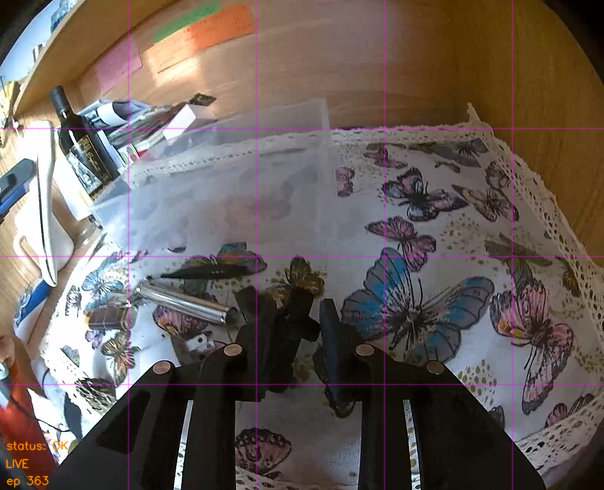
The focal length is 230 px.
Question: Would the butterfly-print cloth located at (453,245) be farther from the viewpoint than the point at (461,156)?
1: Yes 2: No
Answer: 2: No

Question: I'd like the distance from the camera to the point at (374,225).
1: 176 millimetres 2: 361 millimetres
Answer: 1: 176 millimetres

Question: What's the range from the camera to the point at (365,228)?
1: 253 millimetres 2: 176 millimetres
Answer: 2: 176 millimetres

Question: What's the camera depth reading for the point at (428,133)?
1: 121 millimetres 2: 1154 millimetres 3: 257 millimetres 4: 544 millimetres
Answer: 3: 257 millimetres

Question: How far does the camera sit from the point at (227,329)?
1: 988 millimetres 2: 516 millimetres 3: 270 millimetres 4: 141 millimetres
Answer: 4: 141 millimetres

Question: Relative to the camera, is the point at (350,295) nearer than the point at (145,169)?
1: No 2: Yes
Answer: 2: Yes

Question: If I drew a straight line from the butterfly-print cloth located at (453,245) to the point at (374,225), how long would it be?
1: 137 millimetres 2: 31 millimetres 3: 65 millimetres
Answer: 3: 65 millimetres

